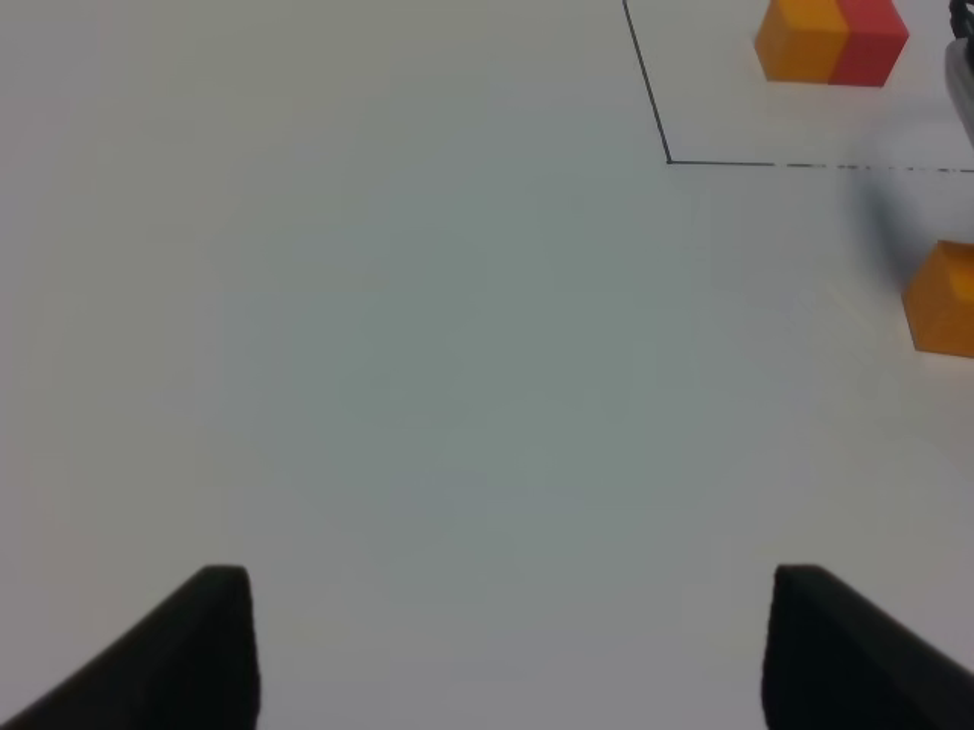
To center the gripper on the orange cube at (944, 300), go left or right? right
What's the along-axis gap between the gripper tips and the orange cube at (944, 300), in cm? 32.8 centimetres
